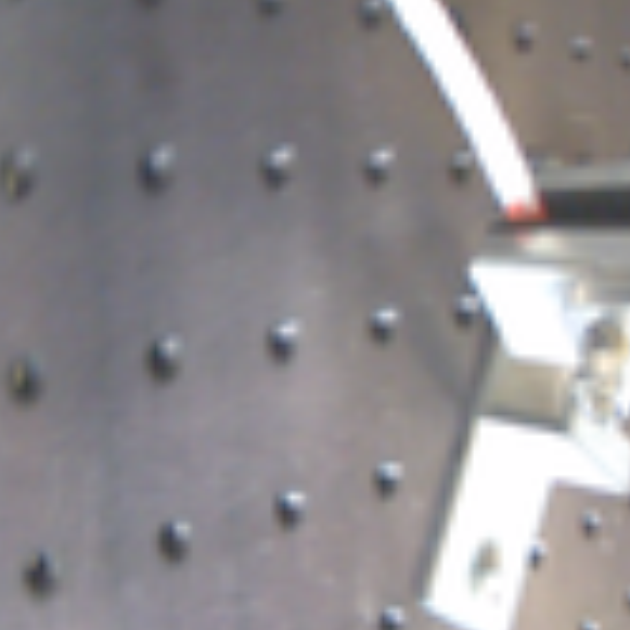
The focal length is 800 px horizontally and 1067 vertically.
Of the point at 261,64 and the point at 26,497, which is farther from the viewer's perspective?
the point at 261,64

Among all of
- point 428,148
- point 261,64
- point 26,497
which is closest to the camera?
point 26,497

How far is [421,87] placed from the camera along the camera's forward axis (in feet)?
0.545

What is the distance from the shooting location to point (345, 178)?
0.155m

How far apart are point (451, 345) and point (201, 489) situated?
64 mm

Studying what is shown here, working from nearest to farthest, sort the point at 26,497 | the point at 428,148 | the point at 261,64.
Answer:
the point at 26,497 → the point at 261,64 → the point at 428,148

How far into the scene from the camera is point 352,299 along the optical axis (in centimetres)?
15.7

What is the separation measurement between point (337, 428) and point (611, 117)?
0.363 ft

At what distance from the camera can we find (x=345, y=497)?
157mm

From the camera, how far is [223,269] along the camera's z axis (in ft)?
0.459

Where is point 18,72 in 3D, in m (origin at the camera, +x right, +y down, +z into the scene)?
(-0.047, -0.028, 0.117)

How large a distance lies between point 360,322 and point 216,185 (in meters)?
0.038

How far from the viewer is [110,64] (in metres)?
0.126

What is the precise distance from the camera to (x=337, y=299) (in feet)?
0.507

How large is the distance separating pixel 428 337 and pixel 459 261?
1.5 cm

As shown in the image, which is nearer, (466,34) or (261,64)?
(261,64)

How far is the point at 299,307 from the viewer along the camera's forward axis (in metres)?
0.150

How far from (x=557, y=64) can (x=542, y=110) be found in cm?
1.2

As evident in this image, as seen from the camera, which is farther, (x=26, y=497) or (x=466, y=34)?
(x=466, y=34)

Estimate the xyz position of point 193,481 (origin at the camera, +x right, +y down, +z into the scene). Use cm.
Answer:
(-2.1, 2.2, 13.8)

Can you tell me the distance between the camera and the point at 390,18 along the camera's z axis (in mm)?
160

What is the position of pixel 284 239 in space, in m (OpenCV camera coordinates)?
(-0.006, -0.011, 0.147)
